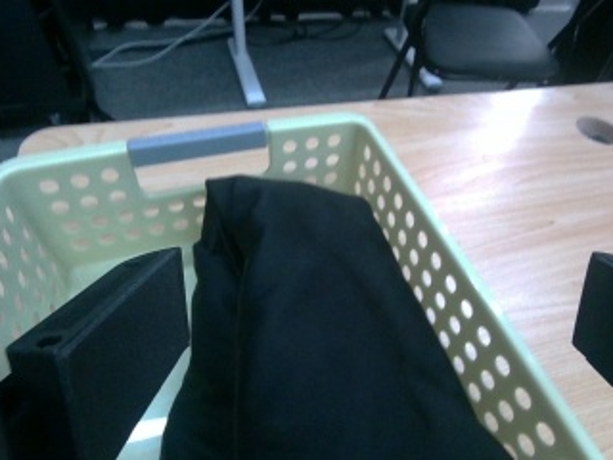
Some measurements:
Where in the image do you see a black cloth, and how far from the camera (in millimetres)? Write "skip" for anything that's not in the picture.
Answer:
(x=317, y=324), 168 mm
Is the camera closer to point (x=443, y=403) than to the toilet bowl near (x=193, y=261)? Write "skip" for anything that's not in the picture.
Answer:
skip
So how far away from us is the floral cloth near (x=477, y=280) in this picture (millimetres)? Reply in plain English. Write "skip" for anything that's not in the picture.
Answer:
skip
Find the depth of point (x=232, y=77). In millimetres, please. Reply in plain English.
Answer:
The camera is separated from point (x=232, y=77) by 1694 mm.
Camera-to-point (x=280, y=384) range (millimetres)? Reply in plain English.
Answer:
Point (x=280, y=384) lies at roughly 150 mm from the camera.
